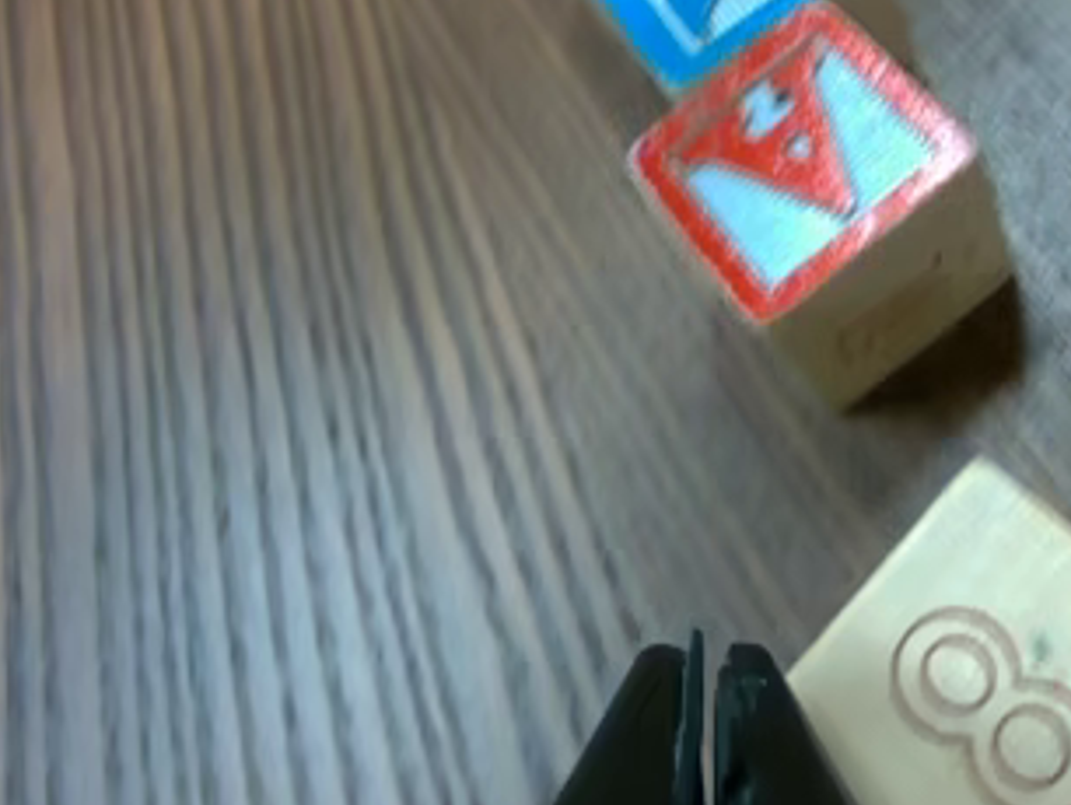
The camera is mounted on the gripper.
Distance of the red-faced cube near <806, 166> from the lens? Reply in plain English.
The camera is separated from the red-faced cube near <806, 166> by 121mm.
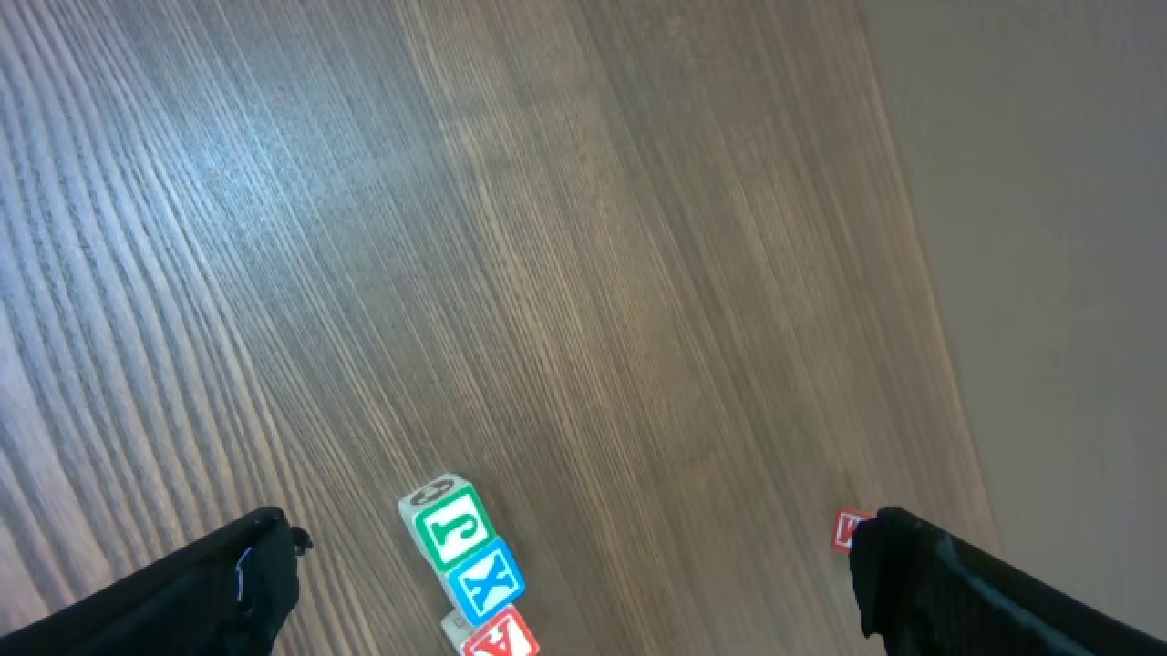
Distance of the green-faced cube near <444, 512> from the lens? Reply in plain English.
The camera is separated from the green-faced cube near <444, 512> by 258mm.
